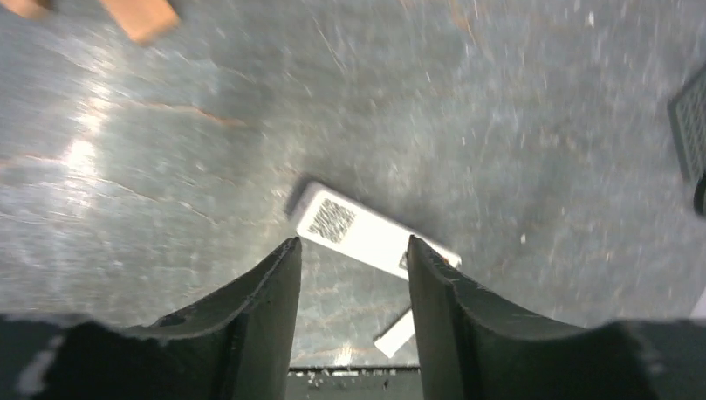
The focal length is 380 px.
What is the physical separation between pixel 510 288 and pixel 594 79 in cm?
21.7

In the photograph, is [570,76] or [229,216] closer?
[229,216]

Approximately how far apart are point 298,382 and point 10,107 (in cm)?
26.8

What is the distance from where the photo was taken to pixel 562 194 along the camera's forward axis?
37.3 centimetres

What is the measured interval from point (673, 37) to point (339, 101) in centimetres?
35.8

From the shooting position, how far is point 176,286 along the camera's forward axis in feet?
0.820

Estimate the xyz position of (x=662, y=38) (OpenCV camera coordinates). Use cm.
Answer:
(30.3, -15.7, 35.8)

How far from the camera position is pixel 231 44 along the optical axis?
0.217 meters

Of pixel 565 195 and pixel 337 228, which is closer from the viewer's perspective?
pixel 337 228

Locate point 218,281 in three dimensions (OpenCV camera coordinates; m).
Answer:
(-0.093, 0.056, 0.260)

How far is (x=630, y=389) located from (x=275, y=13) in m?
0.237

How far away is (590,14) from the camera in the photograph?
31.3 cm

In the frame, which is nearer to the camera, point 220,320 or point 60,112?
point 220,320

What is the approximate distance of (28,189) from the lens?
20.1 centimetres

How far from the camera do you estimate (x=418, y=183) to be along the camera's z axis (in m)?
0.299

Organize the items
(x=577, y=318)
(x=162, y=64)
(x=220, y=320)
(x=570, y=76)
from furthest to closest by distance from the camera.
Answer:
1. (x=577, y=318)
2. (x=570, y=76)
3. (x=162, y=64)
4. (x=220, y=320)

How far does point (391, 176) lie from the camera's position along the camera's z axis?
0.942ft

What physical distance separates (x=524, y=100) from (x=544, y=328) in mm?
293

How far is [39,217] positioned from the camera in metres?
0.207

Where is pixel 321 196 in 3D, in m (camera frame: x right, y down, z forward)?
(-0.020, -0.002, 0.247)

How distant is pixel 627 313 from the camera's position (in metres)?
0.511

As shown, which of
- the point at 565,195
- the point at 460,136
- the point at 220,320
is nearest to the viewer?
the point at 220,320

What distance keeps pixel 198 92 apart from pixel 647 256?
0.562 meters
